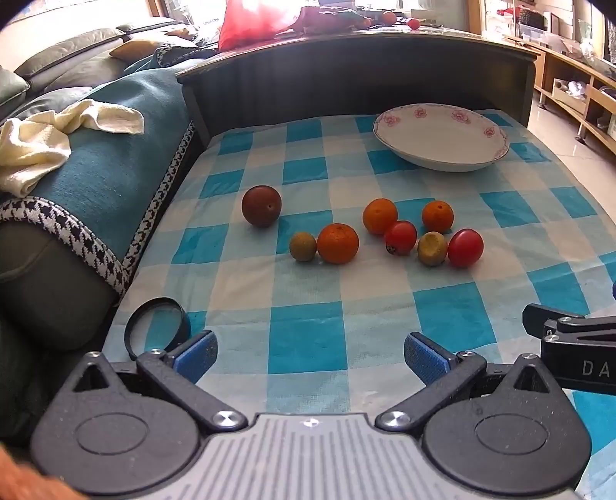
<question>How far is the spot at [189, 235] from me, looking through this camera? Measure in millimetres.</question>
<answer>300 mm</answer>
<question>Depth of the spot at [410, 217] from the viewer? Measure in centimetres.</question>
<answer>26.8 cm</answer>
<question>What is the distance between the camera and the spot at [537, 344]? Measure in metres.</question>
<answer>0.160 m</answer>
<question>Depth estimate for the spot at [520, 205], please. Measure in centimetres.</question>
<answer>24.8 cm</answer>
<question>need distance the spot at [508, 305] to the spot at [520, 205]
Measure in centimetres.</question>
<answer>13.7 cm</answer>
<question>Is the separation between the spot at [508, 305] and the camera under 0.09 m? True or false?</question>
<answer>False</answer>
